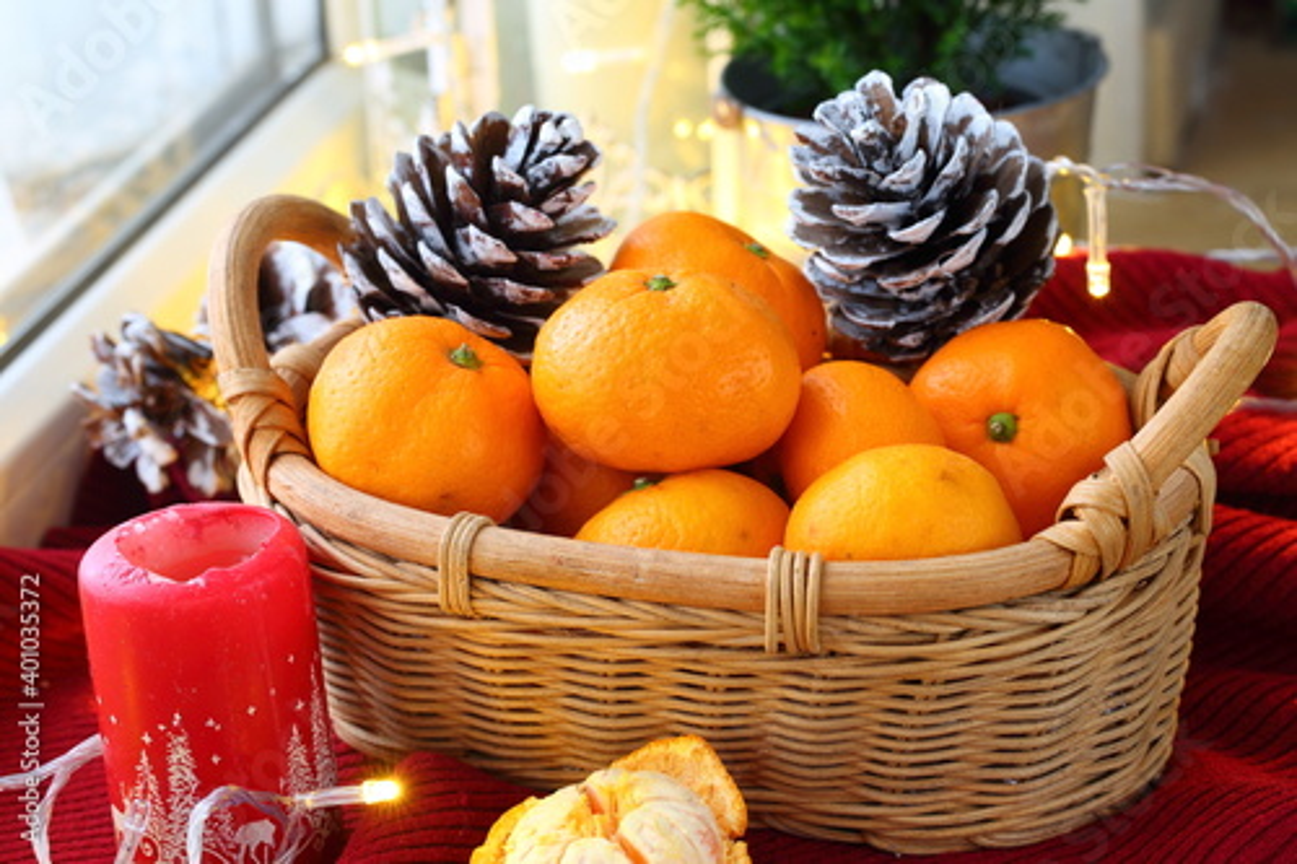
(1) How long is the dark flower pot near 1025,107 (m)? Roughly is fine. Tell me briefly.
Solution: Roughly 0.15 m.
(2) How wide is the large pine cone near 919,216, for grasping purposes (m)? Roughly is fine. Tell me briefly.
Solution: Just about 0.07 m.
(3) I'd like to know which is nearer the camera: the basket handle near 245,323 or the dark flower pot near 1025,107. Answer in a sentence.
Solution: Pretty sure it's the basket handle.
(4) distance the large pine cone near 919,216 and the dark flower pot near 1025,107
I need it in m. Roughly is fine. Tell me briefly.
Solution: About 0.26 m.
